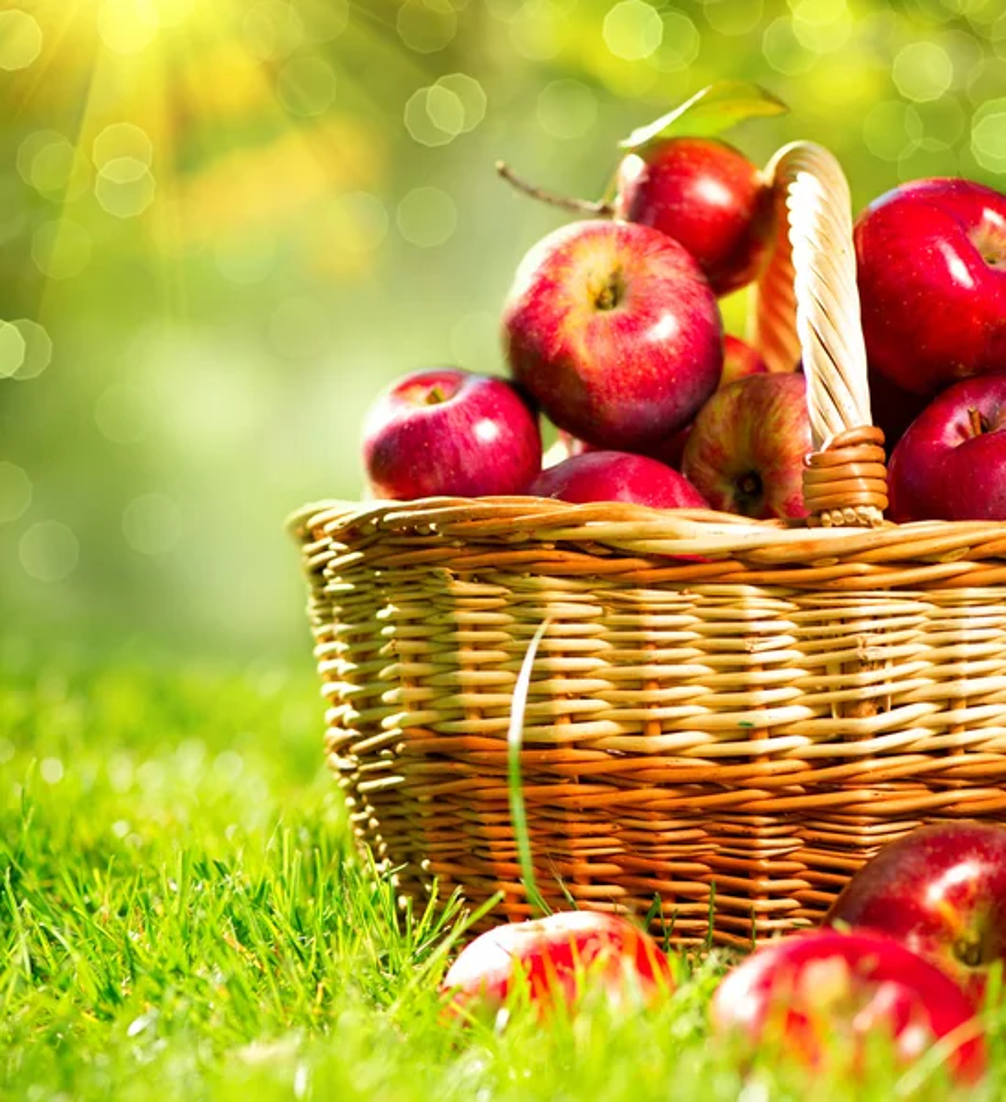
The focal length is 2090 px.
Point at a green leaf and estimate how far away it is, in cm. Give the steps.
Location: (709, 112)
Edge pixels: (619, 142), (771, 94)
Span in the image = sqrt((771 - 619)^2 + (142 - 94)^2) = 159 px
Real span: about 6.5 cm
Distance = focal length * real span / span in the image = 2090 * 6.5 / 159 = 85.4 cm
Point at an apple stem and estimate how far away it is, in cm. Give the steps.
Location: (553, 197)
Edge pixels: (496, 169), (610, 215)
Span in the image = sqrt((610 - 496)^2 + (215 - 169)^2) = 123 px
Real span: about 5.1 cm
Distance = focal length * real span / span in the image = 2090 * 5.1 / 123 = 86.7 cm
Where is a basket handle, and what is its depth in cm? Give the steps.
Location: (823, 337)
Edge pixels: (793, 142), (849, 524)
Span in the image = sqrt((849 - 793)^2 + (524 - 142)^2) = 386 px
Real span: about 12.8 cm
Distance = focal length * real span / span in the image = 2090 * 12.8 / 386 = 69.3 cm
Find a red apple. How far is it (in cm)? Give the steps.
Location: (847, 1000)
Edge pixels: (722, 985), (972, 1018)
Span in the image = sqrt((972 - 722)^2 + (1018 - 985)^2) = 252 px
Real span: about 7.0 cm
Distance = focal length * real span / span in the image = 2090 * 7.0 / 252 = 58.1 cm
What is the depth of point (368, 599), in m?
0.740
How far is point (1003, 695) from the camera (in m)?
0.694
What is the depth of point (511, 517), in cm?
68.8
